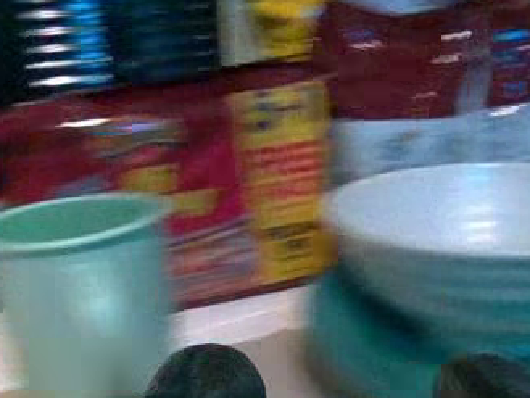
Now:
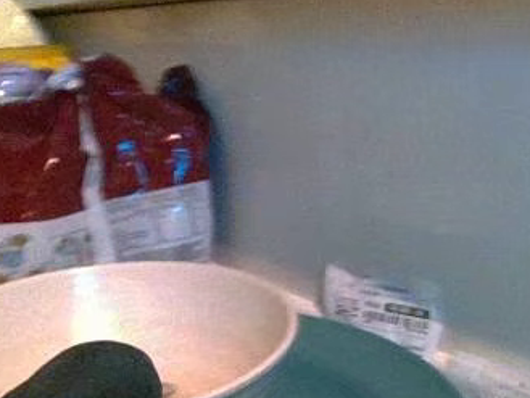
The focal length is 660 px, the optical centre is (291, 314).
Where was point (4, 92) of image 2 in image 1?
[407, 7]
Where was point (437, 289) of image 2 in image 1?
out of view
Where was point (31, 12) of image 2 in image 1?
out of view
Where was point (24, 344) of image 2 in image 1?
[412, 223]
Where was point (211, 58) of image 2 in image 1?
out of view
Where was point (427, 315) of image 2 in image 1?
out of view
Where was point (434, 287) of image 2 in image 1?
out of view
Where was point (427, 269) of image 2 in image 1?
out of view
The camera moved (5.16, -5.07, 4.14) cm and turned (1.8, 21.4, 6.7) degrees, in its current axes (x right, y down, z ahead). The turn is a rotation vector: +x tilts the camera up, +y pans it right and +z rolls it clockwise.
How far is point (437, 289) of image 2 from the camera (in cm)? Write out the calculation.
Match in image 1: out of view, so can't triangulate
Estimated depth ≈ 31.0 cm
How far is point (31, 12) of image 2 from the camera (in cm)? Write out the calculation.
Match in image 1: out of view, so can't triangulate
Estimated depth ≈ 48.9 cm
